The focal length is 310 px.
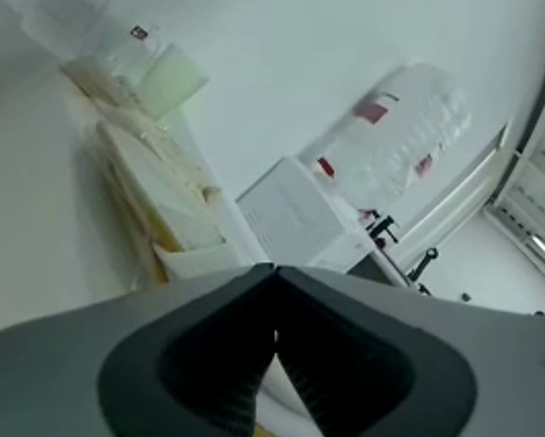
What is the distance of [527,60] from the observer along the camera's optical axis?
1.27m

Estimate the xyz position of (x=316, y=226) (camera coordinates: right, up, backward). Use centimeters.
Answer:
(10.2, -2.1, -73.3)

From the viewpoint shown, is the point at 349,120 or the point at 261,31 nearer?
the point at 261,31

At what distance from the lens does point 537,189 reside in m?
3.17

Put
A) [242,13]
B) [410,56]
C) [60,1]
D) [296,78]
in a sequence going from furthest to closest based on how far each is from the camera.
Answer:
[410,56] → [296,78] → [242,13] → [60,1]

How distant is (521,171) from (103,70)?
166.94 inches

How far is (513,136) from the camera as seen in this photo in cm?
234.9

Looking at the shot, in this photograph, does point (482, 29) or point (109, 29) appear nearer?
point (109, 29)

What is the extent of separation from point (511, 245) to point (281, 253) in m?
4.62

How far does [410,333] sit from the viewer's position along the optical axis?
7.4 centimetres

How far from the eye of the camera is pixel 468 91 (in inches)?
43.67

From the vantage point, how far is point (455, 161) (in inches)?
68.27

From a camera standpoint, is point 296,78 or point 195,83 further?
point 296,78

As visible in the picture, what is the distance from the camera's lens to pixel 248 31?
472 millimetres

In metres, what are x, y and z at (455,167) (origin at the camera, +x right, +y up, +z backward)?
(1.185, 0.276, -1.827)

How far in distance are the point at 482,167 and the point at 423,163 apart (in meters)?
2.73

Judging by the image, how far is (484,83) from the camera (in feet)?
3.76

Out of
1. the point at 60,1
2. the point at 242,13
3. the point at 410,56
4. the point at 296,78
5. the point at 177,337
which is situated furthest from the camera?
the point at 410,56

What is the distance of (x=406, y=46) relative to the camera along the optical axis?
2.305ft

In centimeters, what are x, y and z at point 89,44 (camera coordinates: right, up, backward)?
(-23.3, 20.3, -30.8)

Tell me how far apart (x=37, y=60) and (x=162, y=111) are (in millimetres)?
174

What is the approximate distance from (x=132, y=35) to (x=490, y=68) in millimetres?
1438

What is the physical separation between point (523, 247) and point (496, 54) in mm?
3985
